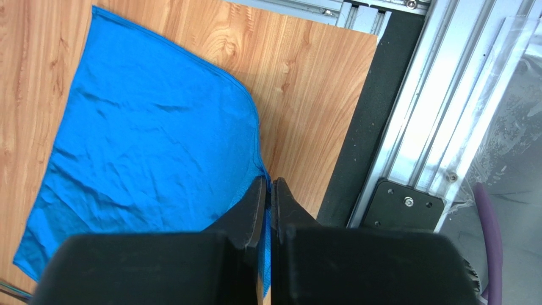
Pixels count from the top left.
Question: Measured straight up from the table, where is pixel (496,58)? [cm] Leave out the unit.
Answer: 0.0

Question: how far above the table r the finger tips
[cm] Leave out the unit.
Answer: 18.4

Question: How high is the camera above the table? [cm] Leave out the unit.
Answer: 32.4

